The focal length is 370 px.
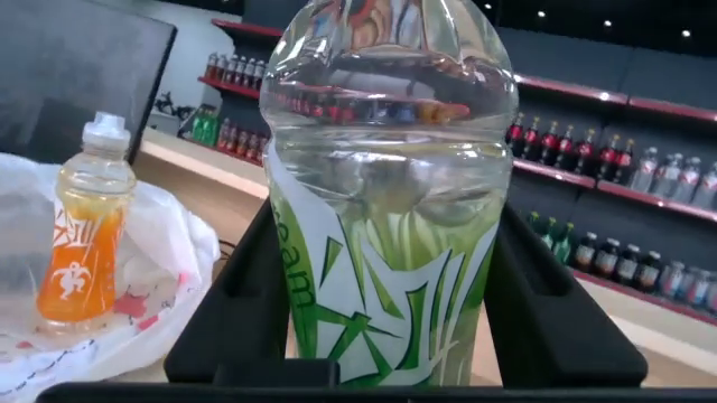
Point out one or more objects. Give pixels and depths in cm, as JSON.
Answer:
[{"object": "orange bottle", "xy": [78, 241], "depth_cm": 35.8}, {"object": "green bottle", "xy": [387, 224], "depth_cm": 8.2}, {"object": "bag", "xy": [168, 291], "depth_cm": 45.6}]

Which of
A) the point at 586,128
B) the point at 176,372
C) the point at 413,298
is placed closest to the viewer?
the point at 176,372

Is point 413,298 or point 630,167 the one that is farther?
point 630,167

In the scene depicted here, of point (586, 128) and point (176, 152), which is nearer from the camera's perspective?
point (176, 152)

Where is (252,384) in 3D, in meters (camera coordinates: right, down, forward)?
(-0.017, 0.030, 0.059)

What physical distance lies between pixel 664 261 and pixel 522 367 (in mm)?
1889

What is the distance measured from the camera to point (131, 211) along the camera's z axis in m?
0.453

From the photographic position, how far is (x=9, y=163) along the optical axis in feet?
1.234

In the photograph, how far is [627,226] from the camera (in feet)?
5.352

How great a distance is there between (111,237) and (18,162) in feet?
0.410

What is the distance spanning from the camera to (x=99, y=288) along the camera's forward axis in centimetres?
38.5

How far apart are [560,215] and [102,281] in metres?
1.837

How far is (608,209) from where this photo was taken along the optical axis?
1.662 m

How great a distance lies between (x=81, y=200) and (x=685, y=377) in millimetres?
673

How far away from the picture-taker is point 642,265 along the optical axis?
1.474 meters

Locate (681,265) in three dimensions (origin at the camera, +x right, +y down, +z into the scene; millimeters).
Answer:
(1284, 264, 1443)

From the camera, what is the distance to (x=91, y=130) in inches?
13.94

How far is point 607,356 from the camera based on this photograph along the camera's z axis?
2.55 inches
